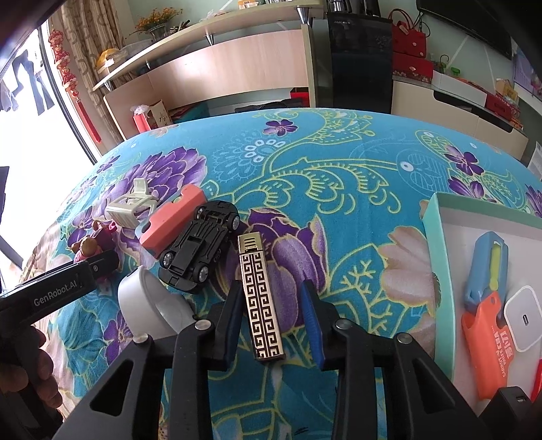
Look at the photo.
What's nearer the camera in this picture, the teal box at column 437, row 265 or the surface at column 127, row 81? Reply in plain English. Not visible? Then just say "NOT_FOUND". Answer: I'd say the teal box at column 437, row 265.
Any gold patterned lighter in view? Answer: Yes.
Depth to the surface at column 189, row 321, please. Reply in plain English. Answer: It's 11.3 centimeters away.
Depth of the black car from the viewer? Reply in plain English. Not visible? Then just say "NOT_FOUND". Answer: About 12.8 centimeters from the camera.
